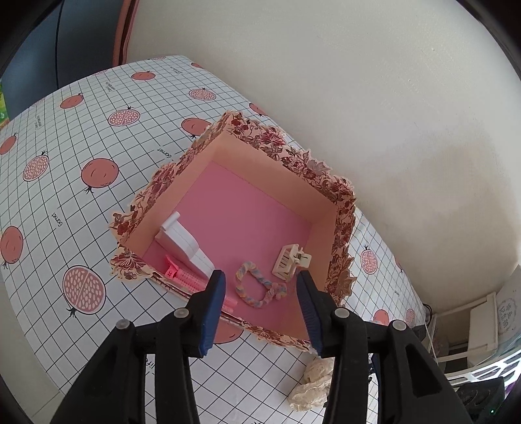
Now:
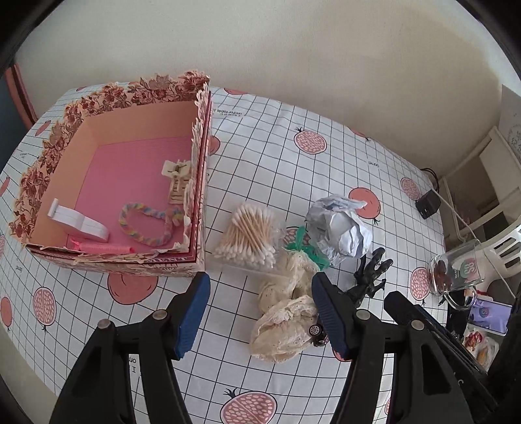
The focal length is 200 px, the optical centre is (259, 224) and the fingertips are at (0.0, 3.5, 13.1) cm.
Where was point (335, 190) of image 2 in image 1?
[369, 307]
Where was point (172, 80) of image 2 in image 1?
[328, 174]
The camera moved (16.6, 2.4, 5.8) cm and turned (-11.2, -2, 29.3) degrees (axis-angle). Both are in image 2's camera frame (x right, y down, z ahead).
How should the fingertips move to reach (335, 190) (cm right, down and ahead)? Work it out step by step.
Same point in image 1: (369, 307)
Lens distortion: too large to triangulate
Depth ≈ 30.3 cm
Right of the camera ≈ 12.2 cm
Down from the camera ≈ -5.4 cm
From the fingertips = (right, down, depth) - fingertips = (12.2, -5.4, 30.3) - (0.0, 3.5, 13.1) = (12.2, -8.9, 17.2) cm
Would closing now pinch that exact spot? no
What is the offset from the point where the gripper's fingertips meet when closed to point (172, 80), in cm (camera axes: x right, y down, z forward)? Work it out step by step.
Same point in image 1: (328, 174)
Lens distortion: too large to triangulate
Depth ≈ 19.8 cm
Right of the camera ≈ -11.6 cm
Down from the camera ≈ -19.2 cm
From the fingertips = (right, down, depth) - fingertips = (-11.6, -19.2, 19.8) - (0.0, 3.5, 13.1) = (-11.6, -22.7, 6.7) cm
Would closing now pinch that exact spot? no
